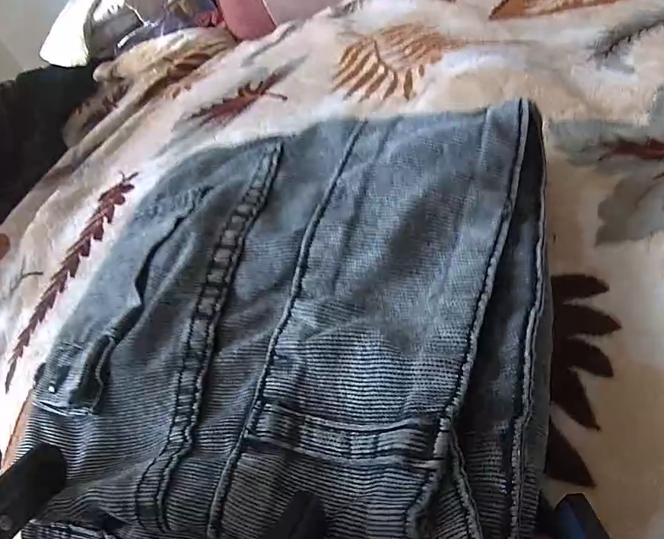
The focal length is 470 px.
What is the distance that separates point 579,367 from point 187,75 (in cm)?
61.2

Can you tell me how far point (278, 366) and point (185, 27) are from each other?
27.64 inches

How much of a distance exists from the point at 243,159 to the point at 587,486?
0.20 metres

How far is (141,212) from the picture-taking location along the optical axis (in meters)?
0.24

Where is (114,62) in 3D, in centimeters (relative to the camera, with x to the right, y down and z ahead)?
(-38.8, -37.2, 69.5)

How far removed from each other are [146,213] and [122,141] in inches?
12.87

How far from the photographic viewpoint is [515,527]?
9.0 cm

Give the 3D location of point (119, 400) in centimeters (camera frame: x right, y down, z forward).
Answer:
(-7.9, 4.2, 15.3)

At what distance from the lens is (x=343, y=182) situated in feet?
0.59

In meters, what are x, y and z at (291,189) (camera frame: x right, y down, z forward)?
(-0.017, -0.033, 0.191)

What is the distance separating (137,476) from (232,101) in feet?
1.23

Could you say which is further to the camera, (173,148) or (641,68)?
(173,148)

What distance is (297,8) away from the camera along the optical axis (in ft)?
1.91

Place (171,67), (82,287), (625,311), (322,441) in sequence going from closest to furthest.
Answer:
(322,441), (625,311), (82,287), (171,67)

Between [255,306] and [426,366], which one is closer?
[426,366]

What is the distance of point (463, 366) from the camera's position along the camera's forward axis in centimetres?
11.5

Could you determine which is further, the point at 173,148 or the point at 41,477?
the point at 173,148

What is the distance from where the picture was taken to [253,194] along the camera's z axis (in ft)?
0.65

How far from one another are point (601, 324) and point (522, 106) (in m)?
0.09

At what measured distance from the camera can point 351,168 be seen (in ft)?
0.60

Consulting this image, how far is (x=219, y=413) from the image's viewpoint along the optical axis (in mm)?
137

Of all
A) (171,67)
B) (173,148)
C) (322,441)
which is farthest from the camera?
(171,67)

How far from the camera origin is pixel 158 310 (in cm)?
17.1
